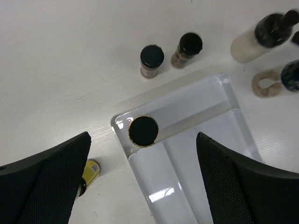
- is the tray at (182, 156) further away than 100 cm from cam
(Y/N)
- N.
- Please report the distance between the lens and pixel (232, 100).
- 42.5 cm.
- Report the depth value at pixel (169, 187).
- 41.1 cm.
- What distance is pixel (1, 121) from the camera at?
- 39.6 cm.
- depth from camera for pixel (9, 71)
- 40.0 cm.
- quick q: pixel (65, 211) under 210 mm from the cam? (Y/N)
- Y.
